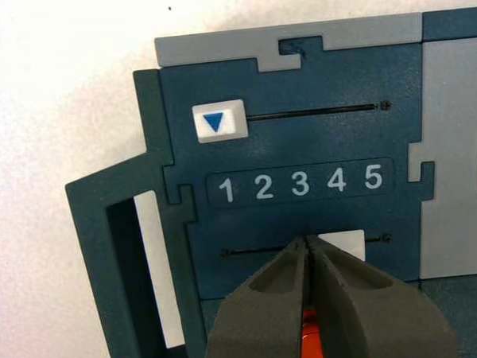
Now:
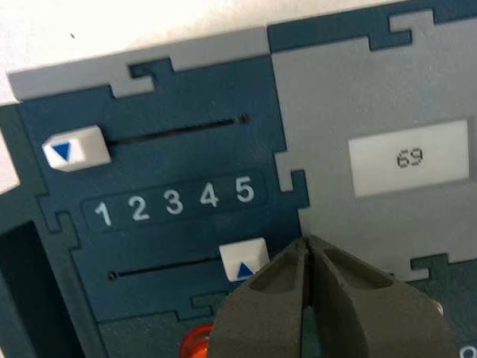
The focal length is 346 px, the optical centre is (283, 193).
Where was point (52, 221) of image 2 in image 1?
[172, 193]
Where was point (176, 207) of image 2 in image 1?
[302, 188]
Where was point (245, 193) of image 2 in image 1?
[373, 180]
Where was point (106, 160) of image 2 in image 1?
[245, 134]
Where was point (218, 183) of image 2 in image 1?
[348, 168]
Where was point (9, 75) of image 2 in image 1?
[156, 40]
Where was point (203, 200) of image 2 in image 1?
[331, 183]
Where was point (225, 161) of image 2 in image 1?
[359, 146]
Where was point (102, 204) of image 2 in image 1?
[227, 179]
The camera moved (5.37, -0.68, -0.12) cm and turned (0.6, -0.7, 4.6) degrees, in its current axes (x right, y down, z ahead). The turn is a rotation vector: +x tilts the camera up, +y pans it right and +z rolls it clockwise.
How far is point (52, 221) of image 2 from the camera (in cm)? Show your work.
In image 1: (172, 193)
Lens distortion: small
Without the rotation = (172, 193) rotated by (-0.6, 0.7, -4.6) degrees = (177, 205)
Shift in x = 177 - 52 = 125 px
Pixels from centre = 177 - 283 = -106 px
Depth = (focal length * move right - pixels from centre * move ahead) / shift = (346 * 5.37 - (-106) * (-0.12)) / 125 = (1858.02 - 12.72) / 125 = 1845.3 / 125 = 14.8 cm
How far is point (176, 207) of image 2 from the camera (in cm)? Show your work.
In image 1: (302, 188)
Lens distortion: small
Without the rotation = (302, 188) rotated by (-0.6, 0.7, -4.6) degrees = (306, 190)
Shift in x = 306 - 176 = 130 px
Pixels from centre = 306 - 283 = 23 px
Depth = (focal length * move right - pixels from centre * move ahead) / shift = (346 * 5.37 - 23 * (-0.12)) / 130 = (1858.02 - (-2.76)) / 130 = 1860.78 / 130 = 14.3 cm
